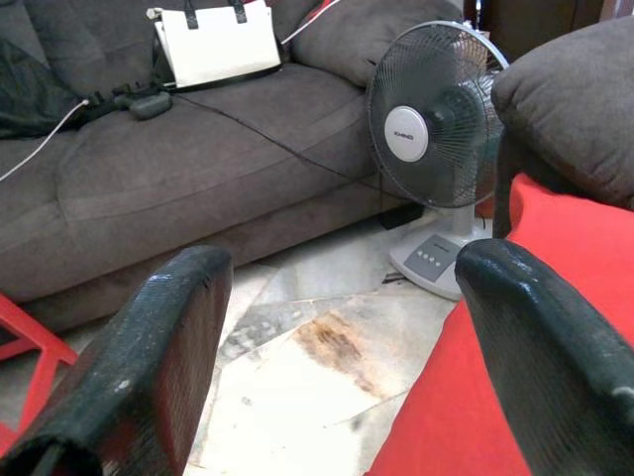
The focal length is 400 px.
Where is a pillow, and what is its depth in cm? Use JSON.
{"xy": [349, 39], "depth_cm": 89.2}
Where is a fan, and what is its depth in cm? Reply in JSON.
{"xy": [434, 123], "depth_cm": 67.3}
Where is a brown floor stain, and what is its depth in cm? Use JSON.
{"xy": [331, 341], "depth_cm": 85.6}
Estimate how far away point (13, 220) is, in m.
0.747
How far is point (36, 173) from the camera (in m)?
0.814
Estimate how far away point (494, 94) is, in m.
0.497
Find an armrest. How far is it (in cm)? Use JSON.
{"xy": [172, 317], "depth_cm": 6.6}
